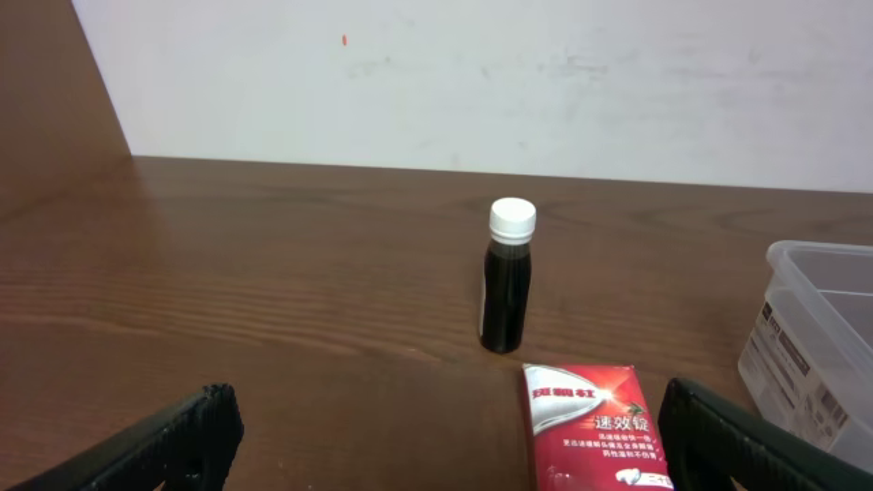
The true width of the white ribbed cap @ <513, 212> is 29 mm.
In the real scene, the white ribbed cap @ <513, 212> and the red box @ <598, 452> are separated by 146 mm, point to point.
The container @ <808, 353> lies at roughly 242 mm from the camera.
